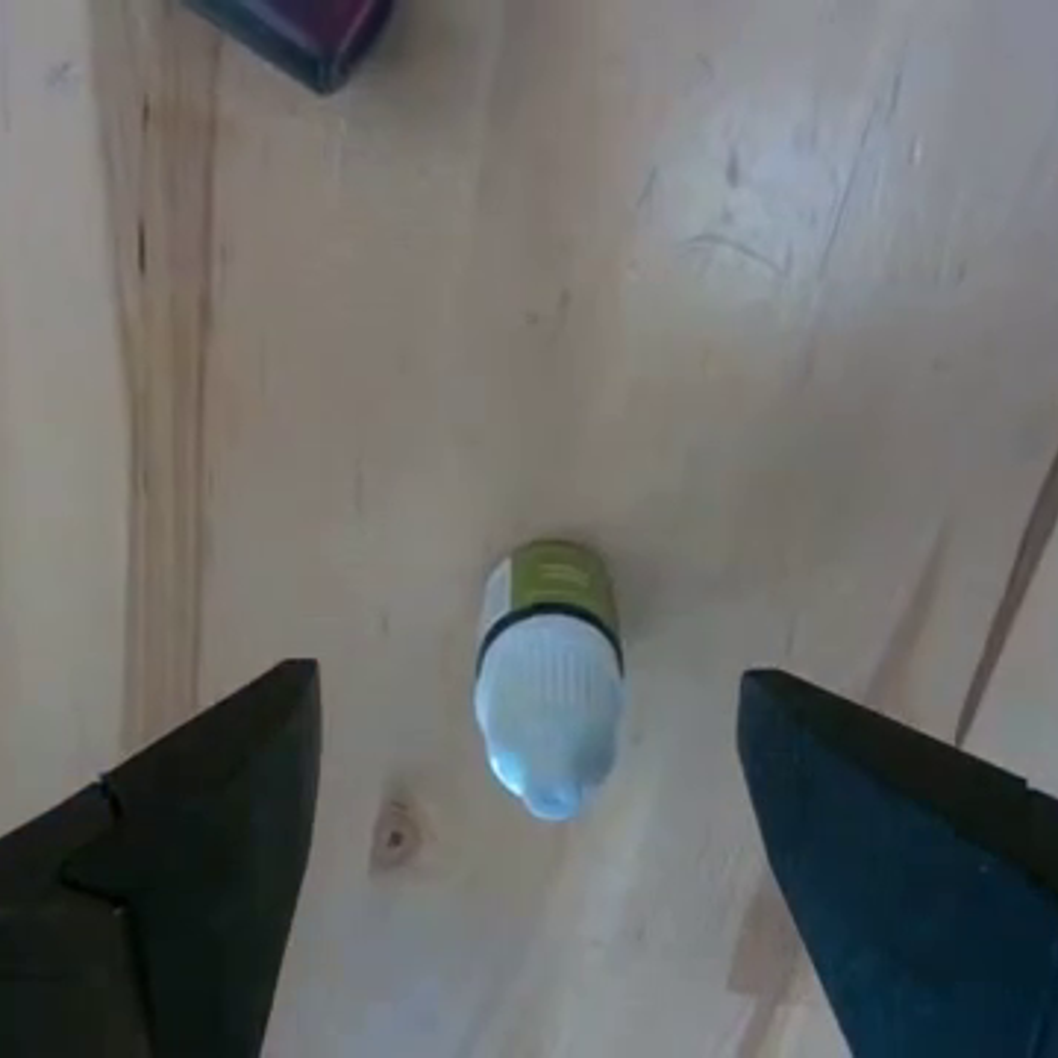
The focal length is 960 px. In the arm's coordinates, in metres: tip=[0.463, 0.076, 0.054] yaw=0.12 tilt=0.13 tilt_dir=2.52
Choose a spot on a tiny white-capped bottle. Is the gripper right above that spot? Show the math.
Tiny white-capped bottle: pixel (551, 692)
Where the gripper would land: (534, 703)
Error right in the image ~ 0.002 m
Error up in the image ~ 0.001 m
Image right, in the arm's axes = (cos(yaw), sin(yaw)) = (cos(0.12), sin(0.12)) = (0.993, 0.120)
Image up, in the arm's axes = (-sin(yaw), cos(yaw)) = (-0.120, 0.993)
Move = error right * image right + error up * image up = 0.002 * (0.993, 0.120) + 0.001 * (-0.120, 0.993) = (0.002, 0.001) m
Target = tip + move = (0.463, 0.076) + (0.002, 0.001) = (0.465, 0.077) m
Length of the move = sqrt(0.002**2 + 0.001**2) = 0.002 m
Lined up (within 0.02 m)? 0.002 < 0.02, so yes
